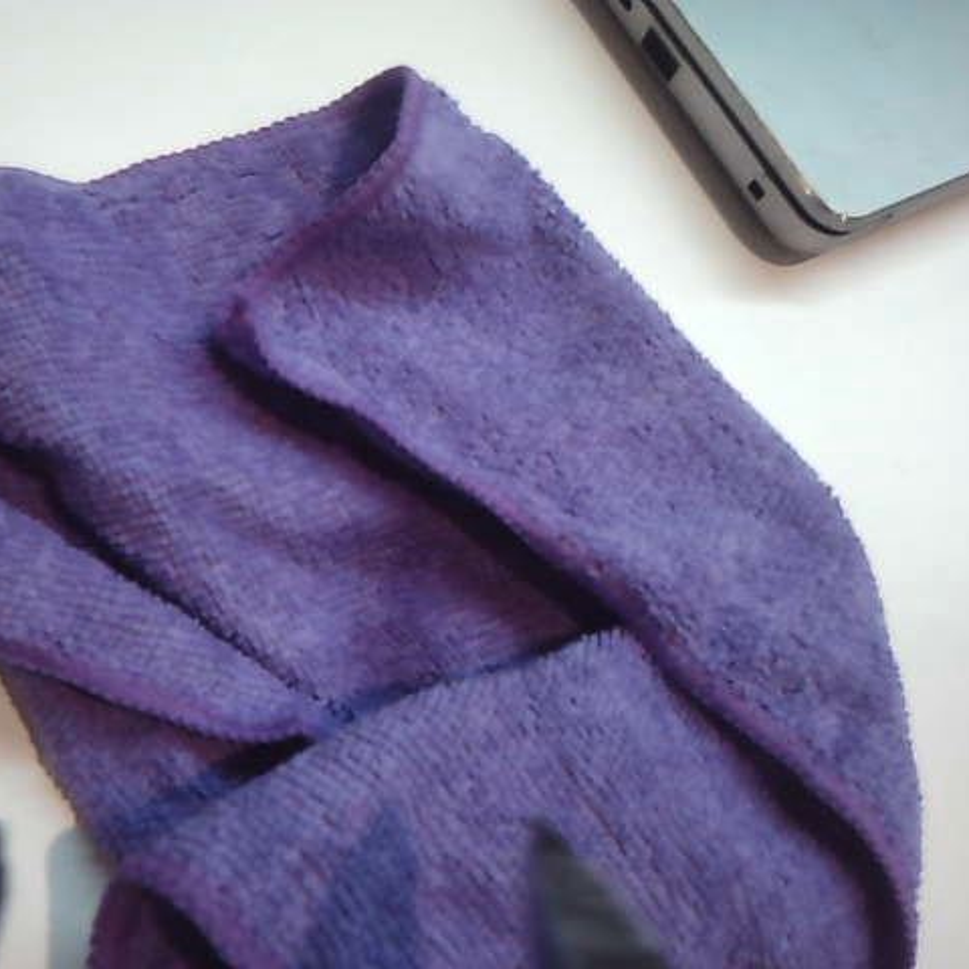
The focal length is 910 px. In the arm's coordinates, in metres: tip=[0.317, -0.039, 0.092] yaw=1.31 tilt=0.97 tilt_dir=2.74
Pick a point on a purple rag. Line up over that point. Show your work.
Purple rag: pixel (356, 568)
Where the gripper would land: (237, 866)
Gap right in the picture: about 0.021 m
Gap up in the picture: about 0.053 m
Picture right, in the arm's axes = (cos(yaw), sin(yaw)) = (cos(1.31), sin(1.31)) = (0.258, 0.966)
Picture up, in the arm's axes = (-sin(yaw), cos(yaw)) = (-0.966, 0.258)
Move = gap right * picture right + gap up * picture up = 0.021 * (0.258, 0.966) + 0.053 * (-0.966, 0.258) = (-0.046, 0.034) m
Target = tip + move = (0.317, -0.039) + (-0.046, 0.034) = (0.271, -0.005) m
Distance to move = sqrt((-0.046)^2 + 0.034^2) = 0.057 m
Already lined up (within 0.02 m)? 0.057 >= 0.02, so no
